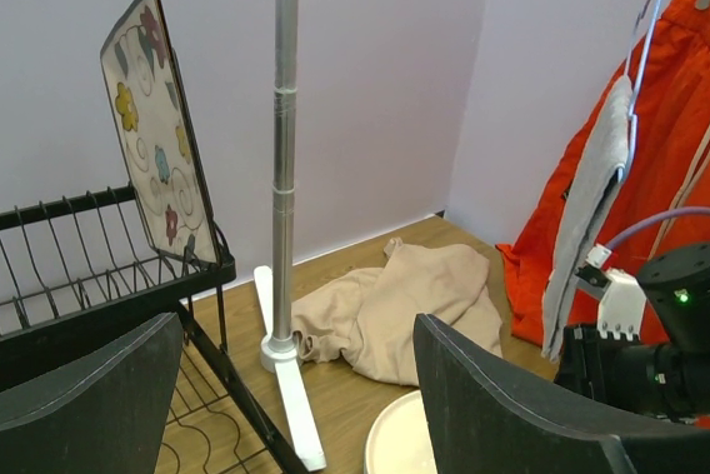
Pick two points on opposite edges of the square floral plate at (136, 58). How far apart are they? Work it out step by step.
Real size ~ 20.9 cm
Edge pixels: (126, 10), (184, 255)
Size in pixels = sqrt((184 - 126)**2 + (255 - 10)**2) = 252 px
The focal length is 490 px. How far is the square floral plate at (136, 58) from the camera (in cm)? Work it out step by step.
Distance from the camera = focal length * real size / size in pixels = 490 * 20.9 / 252 = 40.6 cm
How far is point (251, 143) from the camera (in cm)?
70.4
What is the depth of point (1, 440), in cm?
6.6
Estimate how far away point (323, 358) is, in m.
0.655
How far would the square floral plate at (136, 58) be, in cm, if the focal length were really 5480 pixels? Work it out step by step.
Distance from the camera = focal length * real size / size in pixels = 5480 * 20.9 / 252 = 454.5 cm
